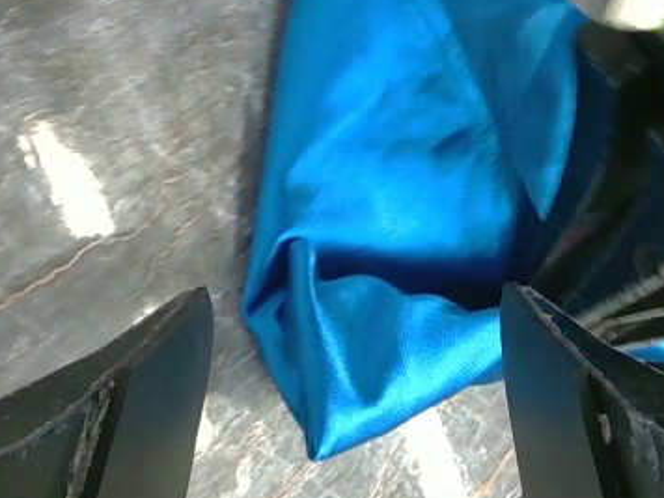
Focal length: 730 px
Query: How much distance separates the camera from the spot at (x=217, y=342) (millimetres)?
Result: About 193 mm.
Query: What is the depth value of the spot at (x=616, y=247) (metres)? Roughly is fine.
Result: That's 0.19 m.
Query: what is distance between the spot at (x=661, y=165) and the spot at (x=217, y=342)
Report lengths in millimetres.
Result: The distance is about 117 mm.
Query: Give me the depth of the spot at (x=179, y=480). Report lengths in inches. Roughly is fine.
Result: I'd say 5 in.
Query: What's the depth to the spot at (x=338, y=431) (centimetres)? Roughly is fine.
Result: Maybe 18 cm.
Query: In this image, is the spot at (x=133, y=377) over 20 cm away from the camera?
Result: Nope
